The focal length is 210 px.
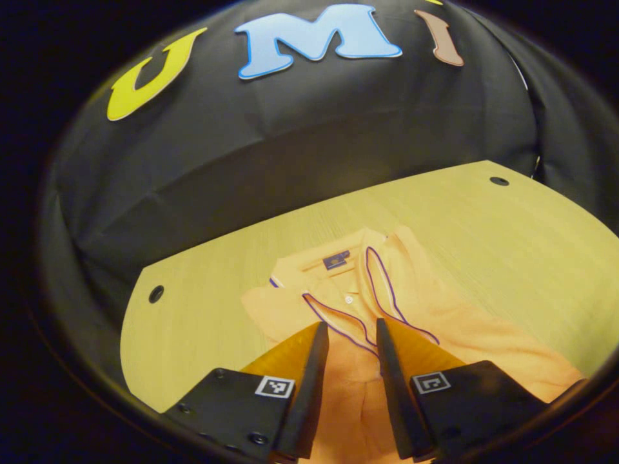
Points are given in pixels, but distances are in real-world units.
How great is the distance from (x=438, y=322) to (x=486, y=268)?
0.106m

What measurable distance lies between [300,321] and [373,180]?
0.410m

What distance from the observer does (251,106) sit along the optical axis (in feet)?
1.159

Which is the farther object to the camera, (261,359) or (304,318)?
(304,318)

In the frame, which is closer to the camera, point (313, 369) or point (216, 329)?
point (313, 369)

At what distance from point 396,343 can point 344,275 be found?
16.0 centimetres

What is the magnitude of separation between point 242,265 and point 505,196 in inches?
21.81

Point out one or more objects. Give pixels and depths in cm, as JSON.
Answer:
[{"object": "table", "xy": [516, 238], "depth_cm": 19.0}]

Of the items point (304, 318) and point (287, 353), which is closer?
point (287, 353)

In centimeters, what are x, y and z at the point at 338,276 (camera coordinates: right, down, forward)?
(3.7, 6.6, 26.2)

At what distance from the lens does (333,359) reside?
164 millimetres

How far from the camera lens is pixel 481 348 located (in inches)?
4.25

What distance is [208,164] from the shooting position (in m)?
0.411

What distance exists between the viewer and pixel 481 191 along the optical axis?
1.050 ft

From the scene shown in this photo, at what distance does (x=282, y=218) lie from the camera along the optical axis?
452 mm

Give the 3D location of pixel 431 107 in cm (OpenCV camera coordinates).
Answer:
(29.1, -37.1, 36.9)

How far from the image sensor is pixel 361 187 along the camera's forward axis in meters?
0.490

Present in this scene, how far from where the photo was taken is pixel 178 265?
420 mm
